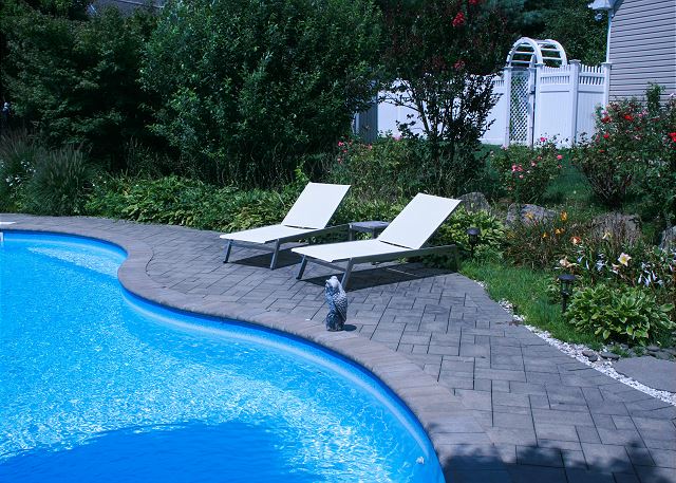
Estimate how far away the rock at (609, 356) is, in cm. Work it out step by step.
Edge pixels: (600, 354), (620, 357)
True size ≈ 15.3 cm
Apparent size = √((620 − 600)² + (357 − 354)²) = 20 px
Focal length ≈ 720 px
Depth = focal length × true size / apparent size = 720 × 15.3 / 20 = 550.8 cm
